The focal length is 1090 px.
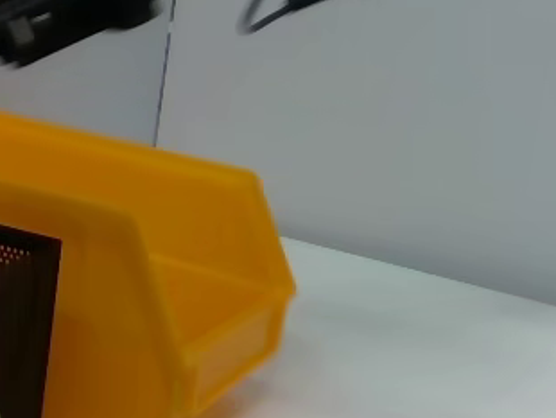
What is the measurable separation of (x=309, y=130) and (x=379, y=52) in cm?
9.0

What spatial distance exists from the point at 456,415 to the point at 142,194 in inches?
8.60

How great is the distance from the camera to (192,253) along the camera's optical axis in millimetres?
618

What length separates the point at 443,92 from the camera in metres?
0.906

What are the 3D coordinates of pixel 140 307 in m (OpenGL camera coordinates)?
(-0.062, -0.044, -0.492)

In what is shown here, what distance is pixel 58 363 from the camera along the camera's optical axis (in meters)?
0.517

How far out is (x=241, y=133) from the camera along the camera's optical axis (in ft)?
3.144

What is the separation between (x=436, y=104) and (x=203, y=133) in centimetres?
20.7

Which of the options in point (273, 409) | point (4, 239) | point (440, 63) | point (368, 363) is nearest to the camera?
point (4, 239)

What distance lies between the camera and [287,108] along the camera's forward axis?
0.942 metres

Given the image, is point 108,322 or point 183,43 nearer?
point 108,322

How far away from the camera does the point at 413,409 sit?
24.77 inches

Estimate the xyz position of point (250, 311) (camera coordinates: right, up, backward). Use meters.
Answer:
(-0.014, -0.053, -0.568)

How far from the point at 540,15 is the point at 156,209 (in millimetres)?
406

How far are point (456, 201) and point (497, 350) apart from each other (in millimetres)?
202

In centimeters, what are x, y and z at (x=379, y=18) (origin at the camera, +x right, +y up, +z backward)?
(8.4, 15.9, -90.6)

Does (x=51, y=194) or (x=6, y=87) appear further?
(x=6, y=87)

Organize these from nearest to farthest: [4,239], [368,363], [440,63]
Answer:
[4,239], [368,363], [440,63]

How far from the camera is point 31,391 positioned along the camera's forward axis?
0.470 metres

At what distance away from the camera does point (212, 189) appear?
606 mm

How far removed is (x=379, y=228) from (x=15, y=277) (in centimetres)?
54.6

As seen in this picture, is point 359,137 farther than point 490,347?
Yes

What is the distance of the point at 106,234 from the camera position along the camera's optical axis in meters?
0.488
